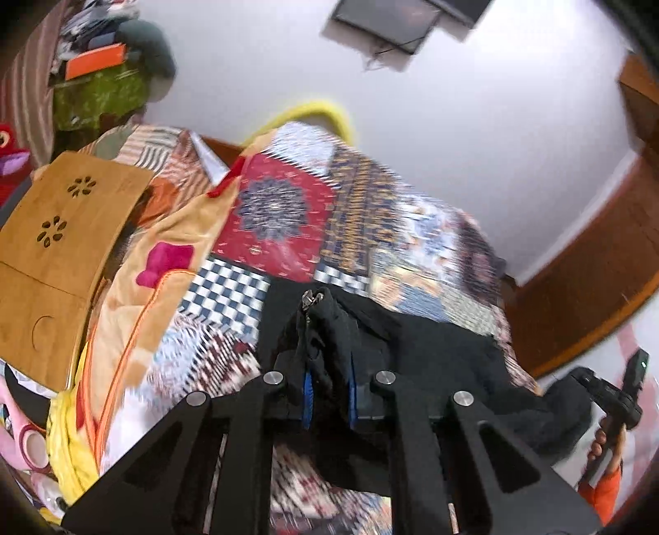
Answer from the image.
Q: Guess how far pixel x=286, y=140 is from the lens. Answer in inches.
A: 17 inches
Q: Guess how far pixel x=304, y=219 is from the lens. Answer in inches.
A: 15 inches
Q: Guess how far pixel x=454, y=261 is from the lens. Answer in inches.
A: 21 inches
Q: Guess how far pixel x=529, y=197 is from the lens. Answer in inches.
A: 50 inches
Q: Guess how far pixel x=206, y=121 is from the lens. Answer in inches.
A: 41 inches
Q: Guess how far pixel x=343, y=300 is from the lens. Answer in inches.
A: 12 inches
